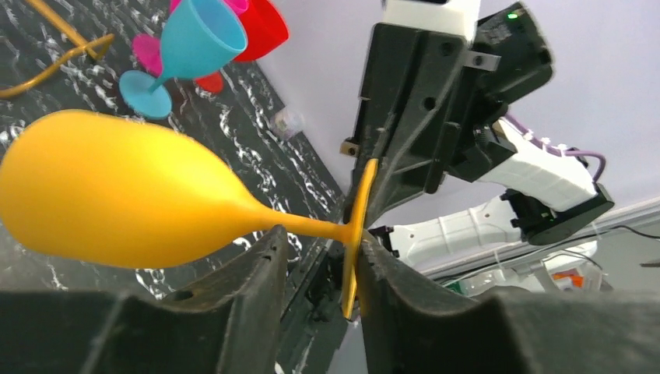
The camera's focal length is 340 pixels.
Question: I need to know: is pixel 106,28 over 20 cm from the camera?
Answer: yes

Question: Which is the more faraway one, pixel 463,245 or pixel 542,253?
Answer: pixel 542,253

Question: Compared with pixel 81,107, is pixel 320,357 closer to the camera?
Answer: no

